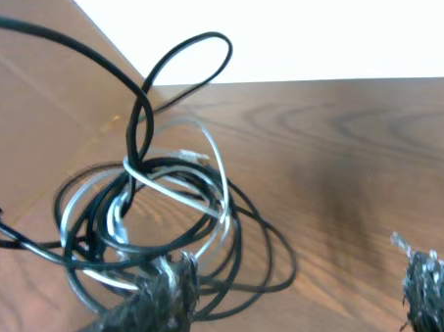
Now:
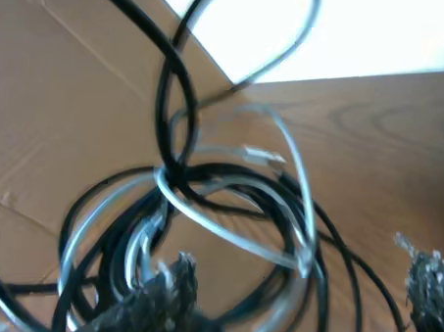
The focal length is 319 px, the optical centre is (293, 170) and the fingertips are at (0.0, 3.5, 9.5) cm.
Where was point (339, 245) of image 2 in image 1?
[257, 217]
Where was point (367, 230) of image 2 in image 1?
[276, 206]
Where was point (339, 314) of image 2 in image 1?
[253, 271]
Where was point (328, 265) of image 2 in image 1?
[245, 235]
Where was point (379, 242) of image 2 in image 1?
[285, 214]
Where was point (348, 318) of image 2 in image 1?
[262, 274]
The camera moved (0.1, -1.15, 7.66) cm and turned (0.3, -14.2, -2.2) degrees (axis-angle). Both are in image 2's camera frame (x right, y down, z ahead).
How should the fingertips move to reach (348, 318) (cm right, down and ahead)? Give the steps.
Same point in image 1: (262, 274)
Lens distortion: small
Without the rotation = (262, 274) rotated by (-0.3, 14.2, 2.2) degrees = (337, 277)
Disparity in y = 277 - 318 = -41 px
Pixels from centre = 277 - 170 = 107 px
Depth = (focal length · move down - pixels from centre · move ahead) / disparity = (319 · (-1.15) - 107 · 7.66) / (-41) = (-366.85 - 819.62) / (-41) = -1186.47 / (-41) = 28.9 cm
Right of the camera = (x - centre x) · depth / focal length = (348 - 293) · 28.9 / 319 = 5.0 cm
Down from the camera = (y - centre y) · depth / focal length = (318 - 170) · 28.9 / 319 = 13.4 cm
Offset = (right, down, depth) - fingertips = (5.0, 13.4, 28.9) - (0.0, 3.5, 9.5) = (5.0, 9.9, 19.4) cm
Between the fingers? no
